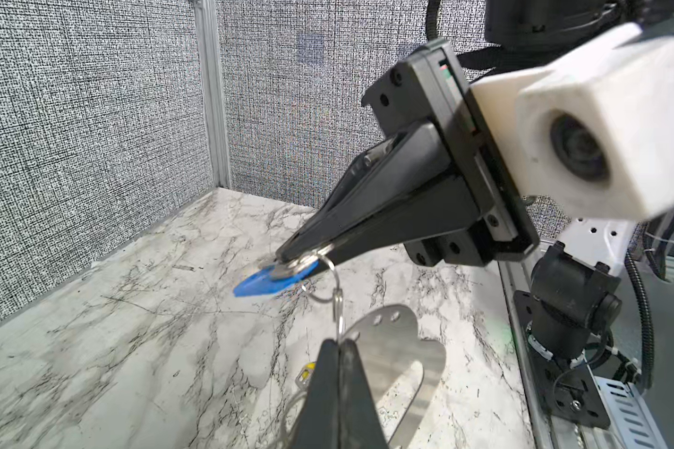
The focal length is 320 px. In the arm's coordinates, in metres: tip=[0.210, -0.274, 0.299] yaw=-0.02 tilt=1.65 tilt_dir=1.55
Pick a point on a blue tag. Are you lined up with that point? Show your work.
Blue tag: pixel (257, 284)
Where the gripper would land, going straight down: below the image
Offset right in the image ≈ -0.029 m
Offset up in the image ≈ 0.034 m
Image right, in the arm's axes = (cos(yaw), sin(yaw)) = (cos(-0.02), sin(-0.02)) = (1.000, -0.020)
Image up, in the arm's axes = (-sin(yaw), cos(yaw)) = (0.020, 1.000)
Move = offset right × image right + offset up × image up = -0.029 × (1.000, -0.020) + 0.034 × (0.020, 1.000) = (-0.028, 0.035) m
New position = tip + move = (0.210, -0.274) + (-0.028, 0.035) = (0.182, -0.239) m
Distance to move = √((-0.028)² + 0.035²) = 0.045 m
Lined up (within 0.02 m)? 0.045 ≥ 0.02, so no
